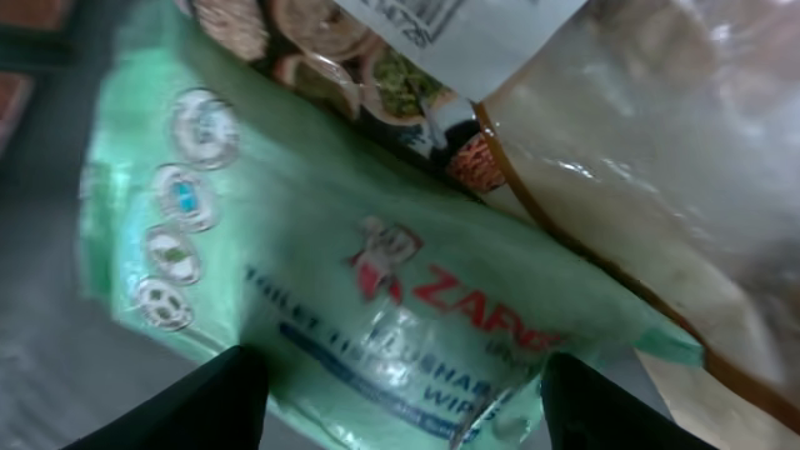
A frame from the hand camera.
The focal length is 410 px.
Before grasping the green wipes pack seen at [313, 288], what lateral and vertical alignment move is needed?
Answer: left: 16 mm, up: 27 mm
